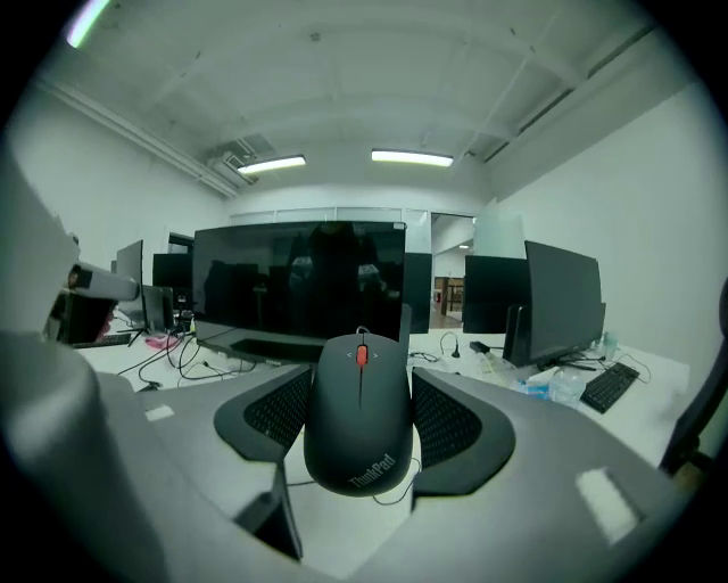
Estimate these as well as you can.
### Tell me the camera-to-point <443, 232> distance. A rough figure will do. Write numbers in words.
two hundred ninety-six centimetres

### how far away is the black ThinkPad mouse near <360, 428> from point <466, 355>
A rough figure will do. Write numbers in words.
seventy-five centimetres

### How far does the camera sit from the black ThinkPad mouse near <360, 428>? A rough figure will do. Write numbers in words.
seven centimetres

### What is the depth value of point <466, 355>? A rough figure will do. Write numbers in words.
sixty-three centimetres

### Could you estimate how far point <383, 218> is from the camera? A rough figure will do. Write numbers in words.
two hundred eighty-seven centimetres

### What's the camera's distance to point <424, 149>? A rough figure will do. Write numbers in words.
two hundred sixty-eight centimetres

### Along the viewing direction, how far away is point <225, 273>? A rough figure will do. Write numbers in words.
thirty-eight centimetres

